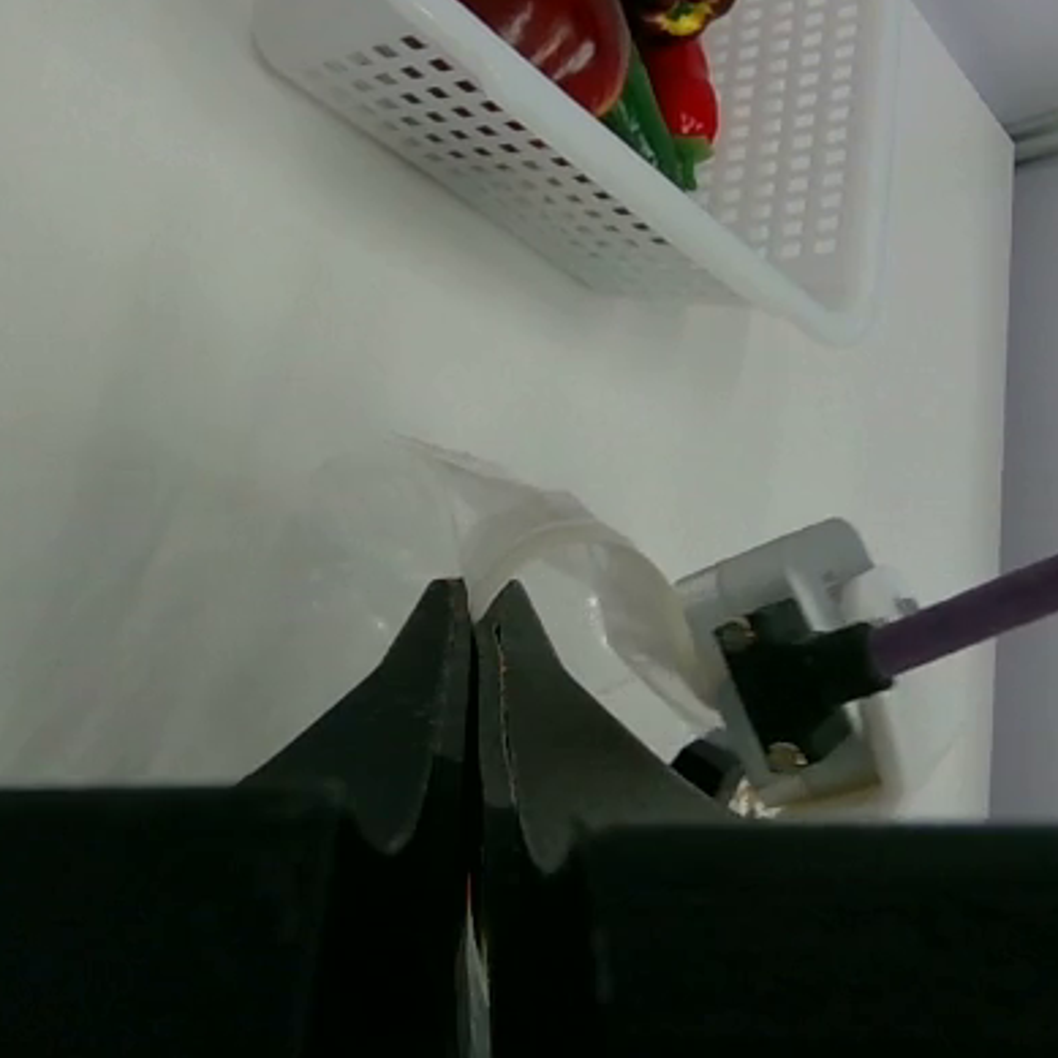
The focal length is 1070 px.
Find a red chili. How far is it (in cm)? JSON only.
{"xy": [686, 96], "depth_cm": 44.1}
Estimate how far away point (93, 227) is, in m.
0.301
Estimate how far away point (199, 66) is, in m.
0.330
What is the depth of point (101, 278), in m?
0.301
